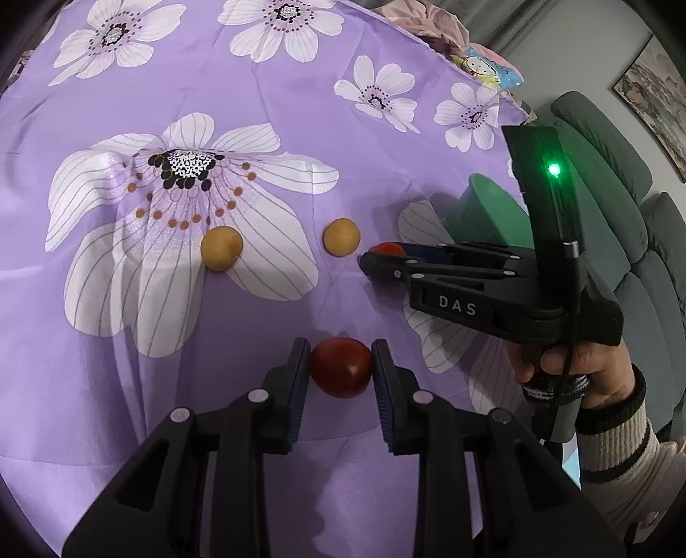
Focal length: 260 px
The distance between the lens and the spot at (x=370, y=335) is 17 cm.
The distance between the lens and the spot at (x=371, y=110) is 44 cm.
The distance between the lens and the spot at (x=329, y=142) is 28 cm.
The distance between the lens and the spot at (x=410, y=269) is 15 cm.
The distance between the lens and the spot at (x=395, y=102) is 54 cm.
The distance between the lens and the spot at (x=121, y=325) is 9 cm.
